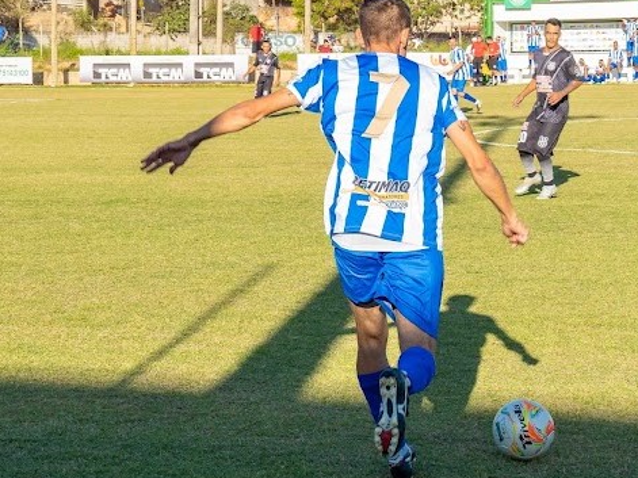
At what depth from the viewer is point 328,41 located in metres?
55.3

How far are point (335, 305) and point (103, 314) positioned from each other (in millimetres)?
1567

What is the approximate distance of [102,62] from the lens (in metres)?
50.3

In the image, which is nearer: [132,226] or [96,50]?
[132,226]

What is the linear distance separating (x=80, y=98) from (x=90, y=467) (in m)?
35.7

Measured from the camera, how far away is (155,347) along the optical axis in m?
8.18

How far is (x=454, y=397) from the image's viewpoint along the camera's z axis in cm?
692

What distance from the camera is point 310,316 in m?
9.06

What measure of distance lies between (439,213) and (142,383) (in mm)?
2278

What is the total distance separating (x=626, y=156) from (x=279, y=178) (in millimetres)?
5514

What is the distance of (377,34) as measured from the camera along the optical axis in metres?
5.65

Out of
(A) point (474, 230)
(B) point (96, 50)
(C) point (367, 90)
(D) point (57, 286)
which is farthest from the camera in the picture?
(B) point (96, 50)

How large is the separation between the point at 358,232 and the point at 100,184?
39.1 ft

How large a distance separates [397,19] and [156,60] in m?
44.4

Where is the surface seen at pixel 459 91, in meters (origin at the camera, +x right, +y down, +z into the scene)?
(3.07, -3.22, 29.72)

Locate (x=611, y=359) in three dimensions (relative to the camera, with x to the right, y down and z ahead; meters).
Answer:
(1.65, 0.68, 7.70)

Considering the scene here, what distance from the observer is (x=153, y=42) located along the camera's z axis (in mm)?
75484

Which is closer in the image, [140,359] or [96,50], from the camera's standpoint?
[140,359]

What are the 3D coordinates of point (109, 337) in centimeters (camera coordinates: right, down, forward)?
(-129, 61, 845)

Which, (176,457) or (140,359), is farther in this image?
(140,359)

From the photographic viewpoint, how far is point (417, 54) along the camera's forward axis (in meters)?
52.0

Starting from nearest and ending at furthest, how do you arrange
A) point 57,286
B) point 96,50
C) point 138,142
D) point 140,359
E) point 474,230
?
point 140,359, point 57,286, point 474,230, point 138,142, point 96,50

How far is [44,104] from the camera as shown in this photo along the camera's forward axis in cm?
3699
